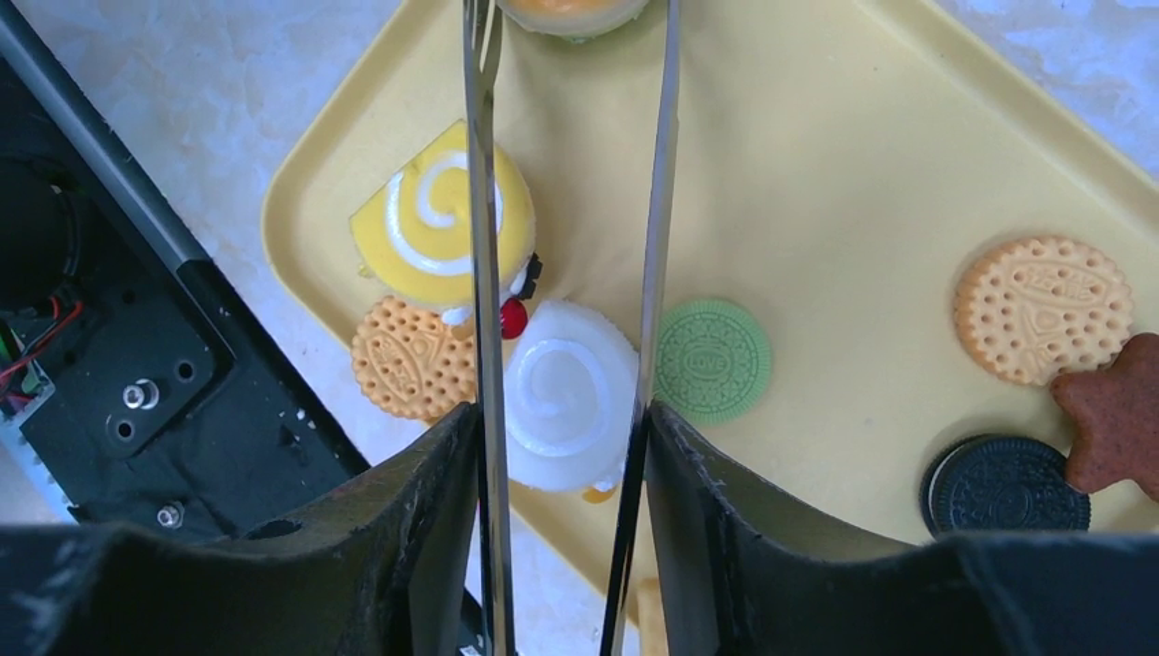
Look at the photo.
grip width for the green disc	1.5 inches
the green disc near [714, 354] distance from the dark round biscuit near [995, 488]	3.9 inches
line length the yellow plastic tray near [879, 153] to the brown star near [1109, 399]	4.0 inches
